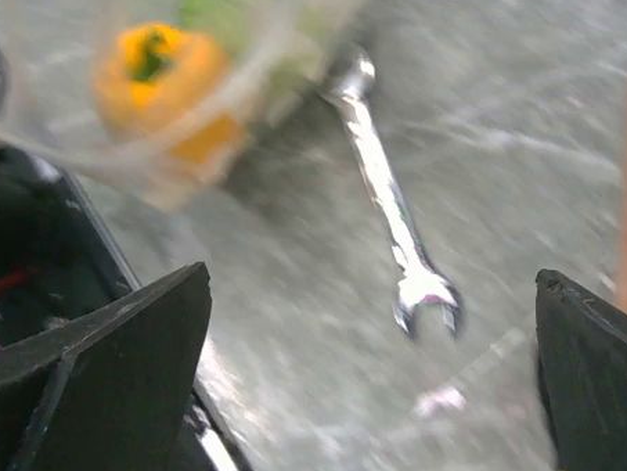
Could you figure out which of pixel column 61, row 344 and pixel column 267, row 67 is farther away?
Options: pixel column 61, row 344 | pixel column 267, row 67
Answer:
pixel column 267, row 67
Pick the farther one: pixel column 316, row 190 or pixel column 626, row 234.
Options: pixel column 626, row 234 | pixel column 316, row 190
Answer:
pixel column 316, row 190
What is the distance between the camera and pixel column 391, row 446?
Options: 3242 mm | 1589 mm | 779 mm | 382 mm
Answer:
382 mm
I'd like the distance from the camera to pixel column 528, row 139.
Options: 402 mm | 657 mm
Answer:
402 mm
For the log: distance between pixel column 626, row 234 and pixel column 391, row 446?
Options: 372 mm | 110 mm | 202 mm
Answer:
202 mm
Estimate the camera's range to pixel column 388, row 153.
Options: 421 mm | 1804 mm | 204 mm | 872 mm
Answer:
421 mm
Determine the distance from pixel column 61, row 344 to pixel column 528, row 139.
Options: 366 mm | 630 mm | 212 mm
Answer:
366 mm
